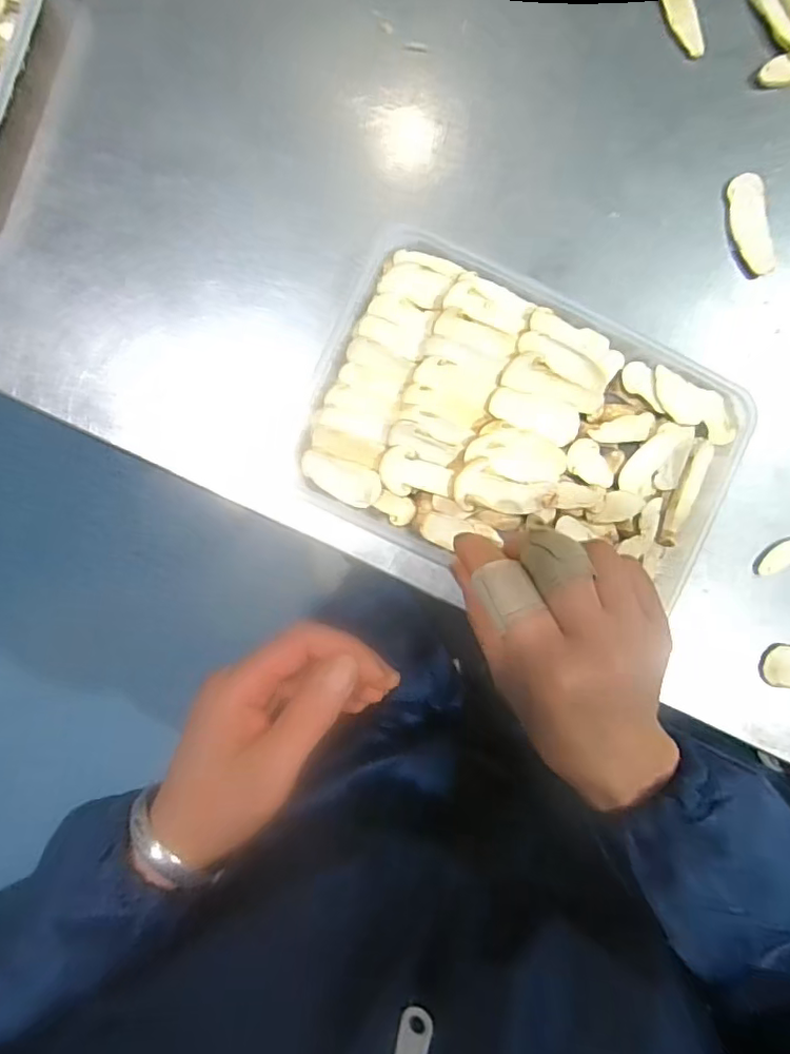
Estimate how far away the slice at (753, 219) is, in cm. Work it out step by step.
Edges: (741, 173), (757, 278)
True size ≈ 6.3 cm
Size in the image = √((757 - 741)² + (278 - 173)²) = 106 px
Focal length ≈ 590 px
Depth = focal length × true size / size in the image = 590 × 6.3 / 106 = 35.1 cm
